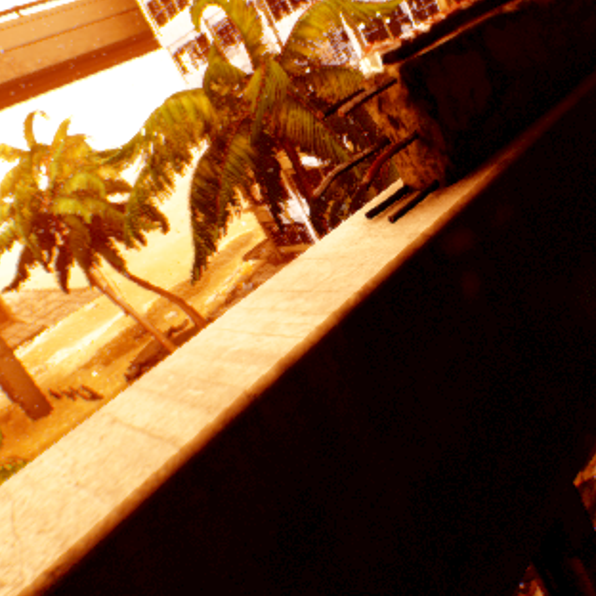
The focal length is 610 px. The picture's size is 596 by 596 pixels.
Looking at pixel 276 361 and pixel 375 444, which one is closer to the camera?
pixel 276 361

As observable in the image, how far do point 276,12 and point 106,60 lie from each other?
62.0 ft

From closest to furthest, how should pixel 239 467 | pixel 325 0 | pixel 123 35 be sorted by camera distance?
pixel 239 467 < pixel 325 0 < pixel 123 35

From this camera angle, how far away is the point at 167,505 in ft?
3.47

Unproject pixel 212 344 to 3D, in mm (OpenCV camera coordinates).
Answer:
(-179, 94, 1438)

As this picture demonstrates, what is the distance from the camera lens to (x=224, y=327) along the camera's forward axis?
1.50m

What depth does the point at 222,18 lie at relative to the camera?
30.9 m

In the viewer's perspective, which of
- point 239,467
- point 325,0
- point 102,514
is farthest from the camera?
point 325,0

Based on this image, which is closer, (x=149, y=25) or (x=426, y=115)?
(x=426, y=115)

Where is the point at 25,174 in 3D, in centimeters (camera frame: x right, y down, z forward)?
(-1306, -627, 3159)

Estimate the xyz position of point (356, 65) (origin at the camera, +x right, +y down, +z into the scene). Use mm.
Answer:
(2650, -10488, 26258)

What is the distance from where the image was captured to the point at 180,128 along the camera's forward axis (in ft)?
40.8

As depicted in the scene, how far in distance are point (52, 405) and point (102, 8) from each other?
24.0m

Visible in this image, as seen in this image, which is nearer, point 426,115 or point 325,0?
point 426,115

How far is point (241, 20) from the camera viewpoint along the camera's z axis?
13.9m

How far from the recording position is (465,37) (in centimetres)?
162

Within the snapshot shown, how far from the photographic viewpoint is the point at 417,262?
1.37 m

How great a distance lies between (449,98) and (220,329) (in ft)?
2.83

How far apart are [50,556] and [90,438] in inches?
13.1

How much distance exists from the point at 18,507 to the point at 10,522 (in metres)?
0.04

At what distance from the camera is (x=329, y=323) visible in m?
1.24

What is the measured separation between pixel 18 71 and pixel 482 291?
3893 centimetres

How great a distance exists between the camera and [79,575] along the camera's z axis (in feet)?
3.25
